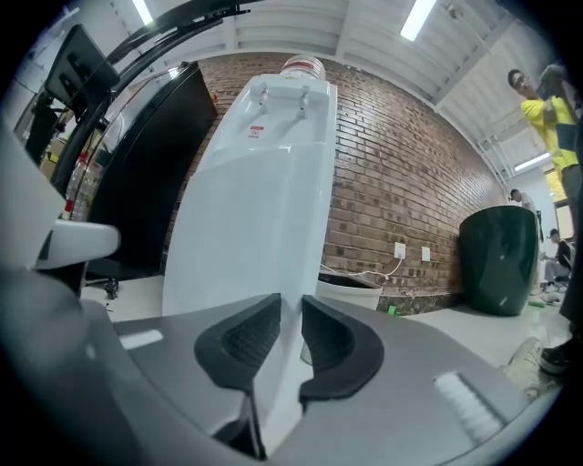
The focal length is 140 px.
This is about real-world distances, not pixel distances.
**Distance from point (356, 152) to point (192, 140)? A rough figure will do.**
roughly 94 cm

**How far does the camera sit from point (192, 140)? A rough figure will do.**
Somewhere near 57 cm.

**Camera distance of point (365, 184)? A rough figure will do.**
70 cm, roughly.

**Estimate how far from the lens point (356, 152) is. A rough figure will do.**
Approximately 73 cm.

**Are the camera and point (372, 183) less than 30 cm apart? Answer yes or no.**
No.

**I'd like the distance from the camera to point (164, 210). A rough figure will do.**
That's 52 cm.

